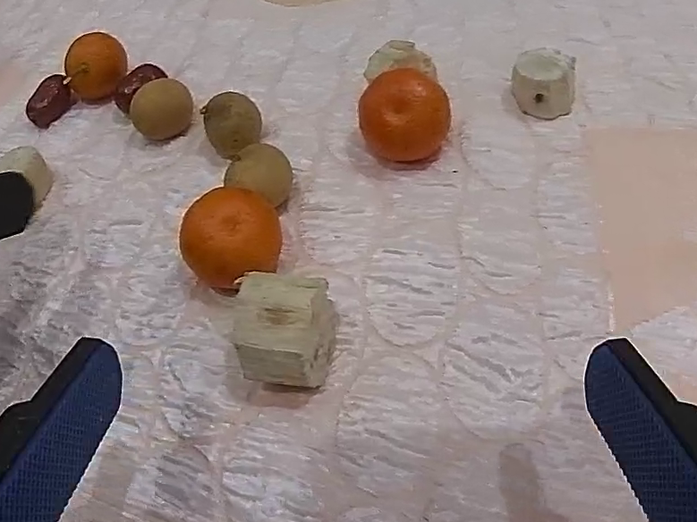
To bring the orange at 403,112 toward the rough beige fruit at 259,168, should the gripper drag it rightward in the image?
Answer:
no
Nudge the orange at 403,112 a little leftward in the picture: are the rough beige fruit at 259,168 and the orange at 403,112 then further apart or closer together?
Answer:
closer together
